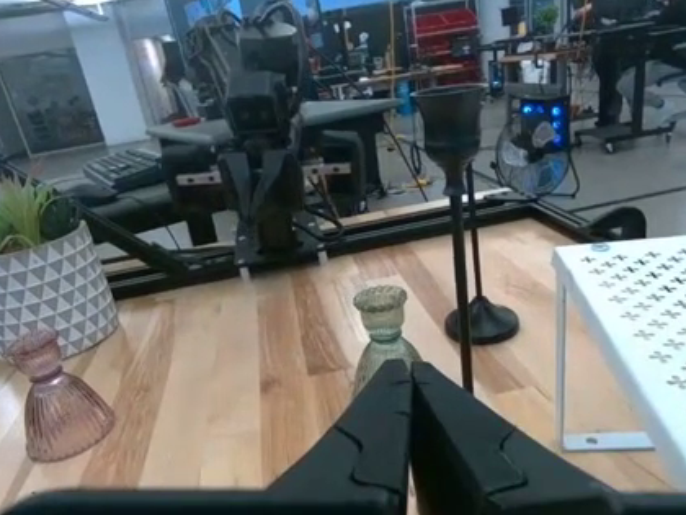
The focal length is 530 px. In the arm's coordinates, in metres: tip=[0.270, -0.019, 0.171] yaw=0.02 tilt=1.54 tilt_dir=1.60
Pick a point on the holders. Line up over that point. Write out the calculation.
Holders: pixel (383, 329)
Going straight down, the gripper lands: below the picture
Error right in the picture ≈ -0.009 m
Error up in the picture ≈ 0.250 m
Picture right, in the arm's axes = (cos(yaw), sin(yaw)) = (cos(0.02), sin(0.02)) = (1.000, 0.020)
Picture up, in the arm's axes = (-sin(yaw), cos(yaw)) = (-0.020, 1.000)
Move = error right · picture right + error up · picture up = -0.009 · (1.000, 0.020) + 0.250 · (-0.020, 1.000) = (-0.014, 0.250) m
New position = tip + move = (0.270, -0.019) + (-0.014, 0.250) = (0.256, 0.231) m
Distance to move = √((-0.014)² + 0.250²) = 0.250 m
Lined up before the move (within 0.02 m)? 0.250 ≥ 0.02, so no
